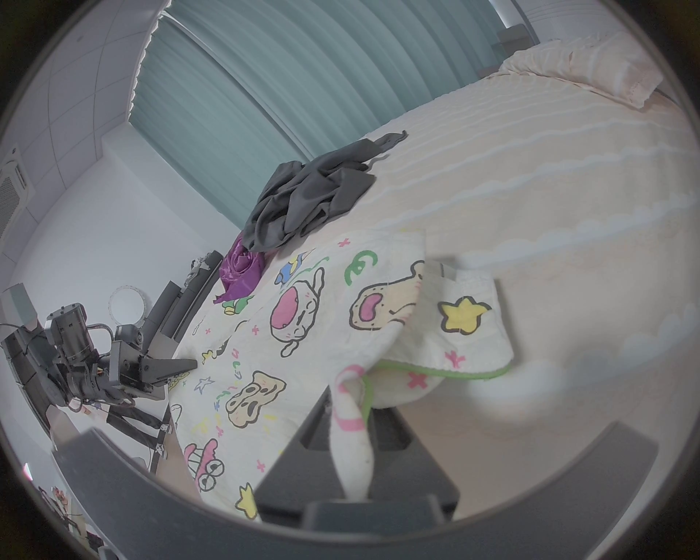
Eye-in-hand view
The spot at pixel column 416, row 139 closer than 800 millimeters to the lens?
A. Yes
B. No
A

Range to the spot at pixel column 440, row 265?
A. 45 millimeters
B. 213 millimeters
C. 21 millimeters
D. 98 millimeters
D

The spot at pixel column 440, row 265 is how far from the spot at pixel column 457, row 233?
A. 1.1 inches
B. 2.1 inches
B

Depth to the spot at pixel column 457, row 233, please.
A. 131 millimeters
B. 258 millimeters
A

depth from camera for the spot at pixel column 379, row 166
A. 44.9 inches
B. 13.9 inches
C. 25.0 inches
B

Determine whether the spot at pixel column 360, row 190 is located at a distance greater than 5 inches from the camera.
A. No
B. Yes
B

